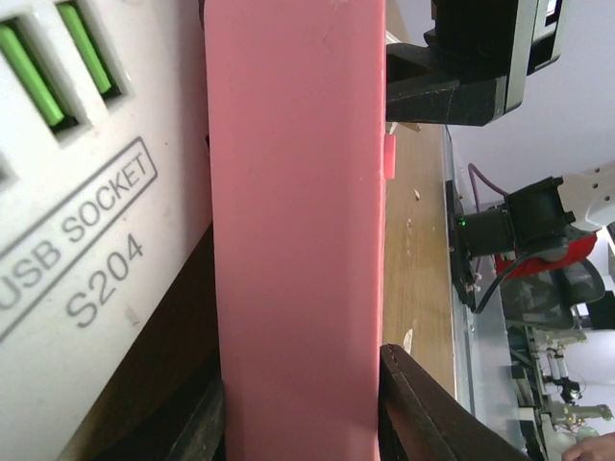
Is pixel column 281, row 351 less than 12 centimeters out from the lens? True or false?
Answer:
true
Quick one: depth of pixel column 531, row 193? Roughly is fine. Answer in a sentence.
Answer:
The z-distance from the camera to pixel column 531, row 193 is 47 centimeters.
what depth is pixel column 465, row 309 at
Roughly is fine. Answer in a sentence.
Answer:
Pixel column 465, row 309 has a depth from the camera of 49 centimeters.
